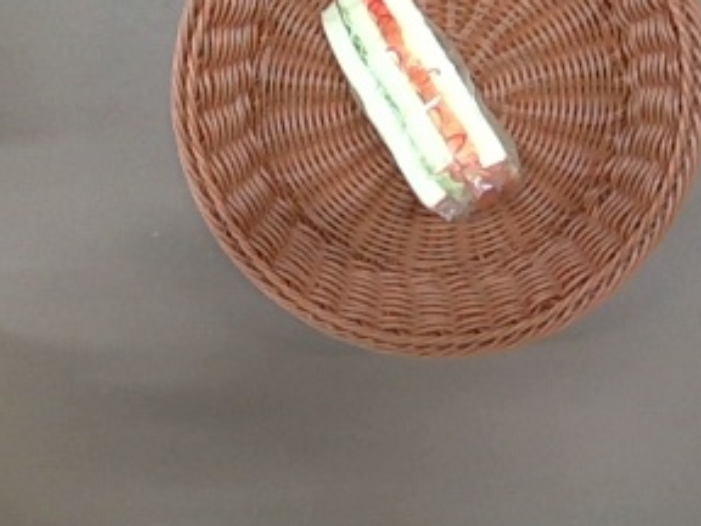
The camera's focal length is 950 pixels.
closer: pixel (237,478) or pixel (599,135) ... pixel (599,135)
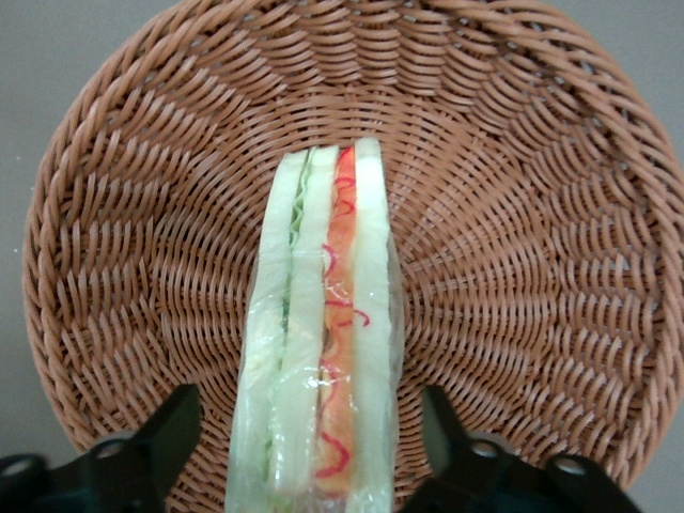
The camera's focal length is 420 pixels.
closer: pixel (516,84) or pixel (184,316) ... pixel (516,84)
